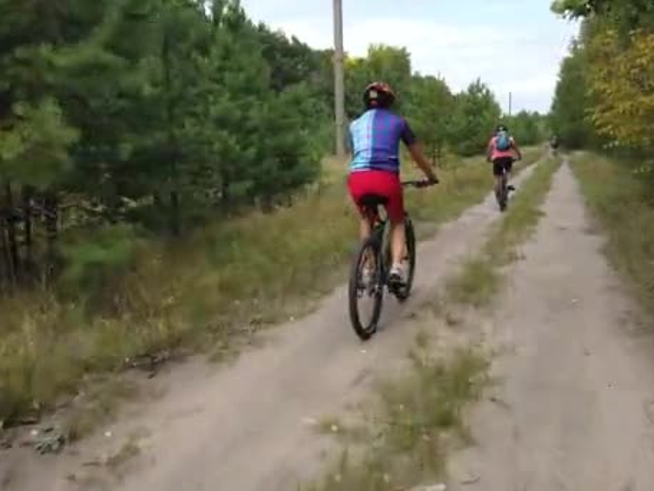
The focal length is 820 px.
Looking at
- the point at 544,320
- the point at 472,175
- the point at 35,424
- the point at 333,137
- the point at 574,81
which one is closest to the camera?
the point at 35,424

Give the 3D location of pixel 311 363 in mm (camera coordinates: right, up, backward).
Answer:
(-107, -846, -5890)

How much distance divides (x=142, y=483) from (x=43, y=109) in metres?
3.97

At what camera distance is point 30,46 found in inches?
298

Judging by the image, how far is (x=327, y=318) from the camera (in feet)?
23.8

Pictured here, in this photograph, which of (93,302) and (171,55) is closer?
(93,302)

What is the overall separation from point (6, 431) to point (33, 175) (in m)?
2.81

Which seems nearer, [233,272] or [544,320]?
[544,320]

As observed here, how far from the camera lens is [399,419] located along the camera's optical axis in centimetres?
463

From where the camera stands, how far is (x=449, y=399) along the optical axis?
193 inches

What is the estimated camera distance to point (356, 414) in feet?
15.8

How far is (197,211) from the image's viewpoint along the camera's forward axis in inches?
442

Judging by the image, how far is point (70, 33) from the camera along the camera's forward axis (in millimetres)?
8112

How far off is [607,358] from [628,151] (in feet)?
49.2

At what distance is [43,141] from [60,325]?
5.02 ft

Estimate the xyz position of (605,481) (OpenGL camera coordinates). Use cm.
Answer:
(131, -111, -385)

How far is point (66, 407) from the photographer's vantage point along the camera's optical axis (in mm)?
5102

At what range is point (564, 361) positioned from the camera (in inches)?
229

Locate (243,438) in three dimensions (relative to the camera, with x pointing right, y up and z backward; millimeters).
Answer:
(-462, -1062, -4541)

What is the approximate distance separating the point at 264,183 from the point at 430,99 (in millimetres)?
22403

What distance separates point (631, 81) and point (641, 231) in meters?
4.48

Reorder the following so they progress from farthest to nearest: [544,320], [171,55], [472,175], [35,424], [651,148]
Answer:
[472,175]
[651,148]
[171,55]
[544,320]
[35,424]

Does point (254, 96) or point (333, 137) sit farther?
point (333, 137)
